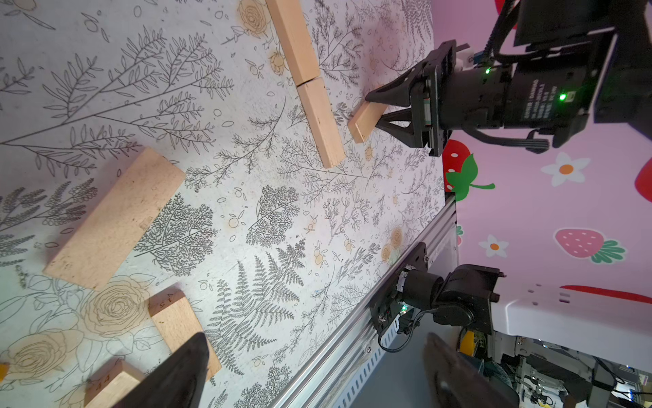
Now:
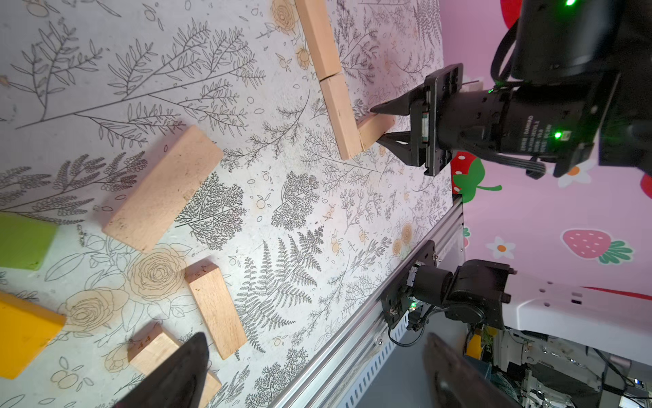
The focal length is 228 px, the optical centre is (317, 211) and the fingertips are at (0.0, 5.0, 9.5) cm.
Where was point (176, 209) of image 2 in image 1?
[131, 239]
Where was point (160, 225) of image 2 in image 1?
[114, 259]
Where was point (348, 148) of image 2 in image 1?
[330, 156]
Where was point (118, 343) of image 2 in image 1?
[74, 385]
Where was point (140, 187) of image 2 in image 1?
[89, 219]
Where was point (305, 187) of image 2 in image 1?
[283, 200]
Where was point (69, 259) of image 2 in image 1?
[8, 303]
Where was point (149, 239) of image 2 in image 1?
[101, 275]
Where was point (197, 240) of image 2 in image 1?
[161, 267]
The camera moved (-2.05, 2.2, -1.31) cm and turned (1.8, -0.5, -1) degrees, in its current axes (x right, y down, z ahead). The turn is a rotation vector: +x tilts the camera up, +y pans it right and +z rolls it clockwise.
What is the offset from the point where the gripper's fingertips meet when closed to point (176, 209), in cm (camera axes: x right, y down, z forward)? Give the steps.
Same point in image 1: (131, 239)
Lens distortion: small
Corrected for the turn = (131, 239) rotated by (-1.8, 0.5, 1) degrees = (133, 243)
Shift in x = 133 - 176 = -43 px
Pixels from centre = 133 - 317 = -184 px
Depth = (focal length × move right - pixels from centre × move ahead) / shift = (228 × (-2.05) - (-184) × (-1.31)) / (-43) = (-467.4 - 241.04) / (-43) = -708.44 / (-43) = 16.5 cm
Right of the camera = (x - centre x) × depth / focal length = (176 - 317) × 16.5 / 228 = -10.2 cm
Down from the camera = (y - centre y) × depth / focal length = (209 - 211) × 16.5 / 228 = -0.1 cm
From the fingertips = (right, down, depth) - fingertips = (-10.2, -0.1, 16.5) - (0.0, 5.0, 9.5) = (-10.2, -5.1, 7.0) cm
Is that point where the fingertips would close? no
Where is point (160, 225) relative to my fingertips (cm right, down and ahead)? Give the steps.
Same point in image 1: (114, 259)
Lens distortion: small
Corrected for the turn = (114, 259) rotated by (-1.8, 0.5, 1) degrees = (115, 263)
Shift in x = 115 - 160 = -45 px
Pixels from centre = 115 - 317 = -202 px
Depth = (focal length × move right - pixels from centre × move ahead) / shift = (228 × (-2.05) - (-202) × (-1.31)) / (-45) = (-467.4 - 264.62) / (-45) = -732.02 / (-45) = 16.3 cm
Right of the camera = (x - centre x) × depth / focal length = (160 - 317) × 16.3 / 228 = -11.2 cm
Down from the camera = (y - centre y) × depth / focal length = (225 - 211) × 16.3 / 228 = 1.0 cm
From the fingertips = (right, down, depth) - fingertips = (-11.2, 1.0, 16.3) - (0.0, 5.0, 9.5) = (-11.2, -4.0, 6.8) cm
Is that point where the fingertips would close? no
